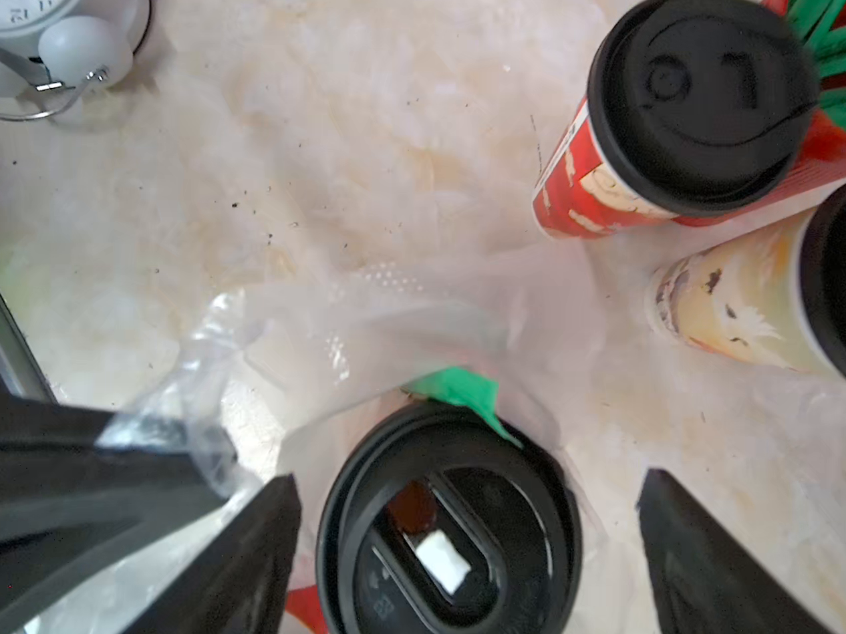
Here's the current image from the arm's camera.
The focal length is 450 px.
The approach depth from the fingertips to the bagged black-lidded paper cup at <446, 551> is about 2.5 cm.
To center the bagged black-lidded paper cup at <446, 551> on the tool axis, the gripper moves 0.5 cm left and 5.4 cm down.
